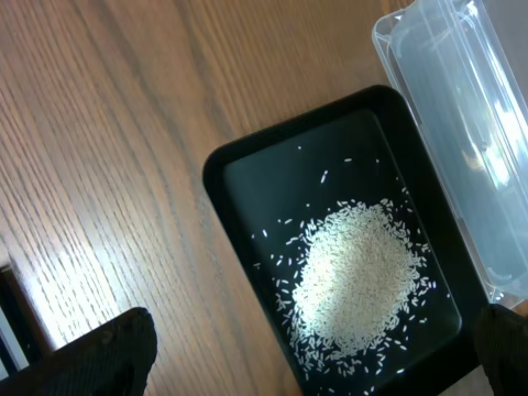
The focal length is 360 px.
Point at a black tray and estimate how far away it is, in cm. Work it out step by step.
Pixel: (262, 174)
Edge pixels: (259, 299), (453, 218)
Size in pixels = sqrt((453 - 259)**2 + (299 - 218)**2) = 210 px
True size ~ 19.0 cm
Depth = focal length * true size / size in pixels = 360 * 19.0 / 210 = 32.6 cm
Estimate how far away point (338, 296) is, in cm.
32.6
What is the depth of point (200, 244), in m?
0.296
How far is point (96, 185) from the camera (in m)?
0.277
